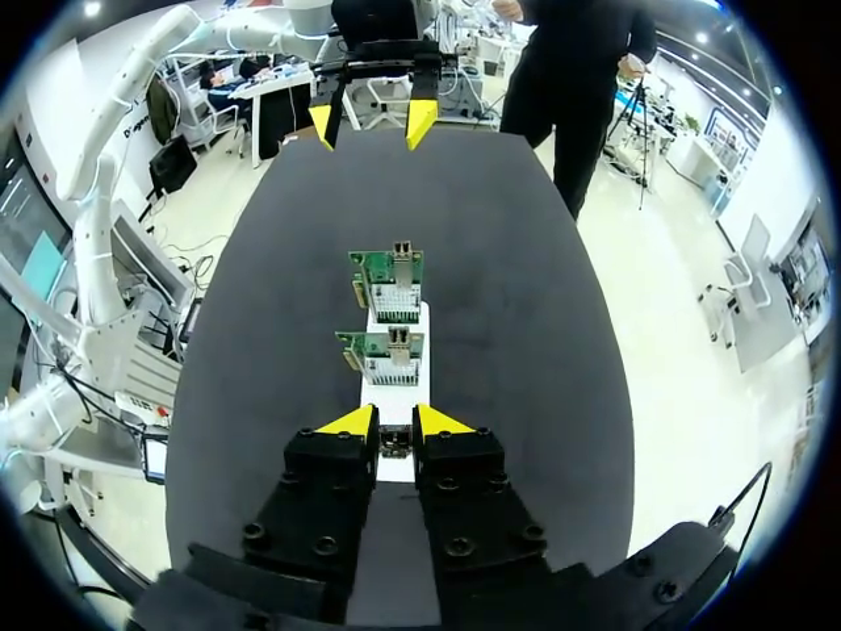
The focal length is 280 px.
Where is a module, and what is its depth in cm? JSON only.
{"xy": [386, 281], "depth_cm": 26.7}
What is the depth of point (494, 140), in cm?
59.4
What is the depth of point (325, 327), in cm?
36.4
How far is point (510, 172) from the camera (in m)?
0.518
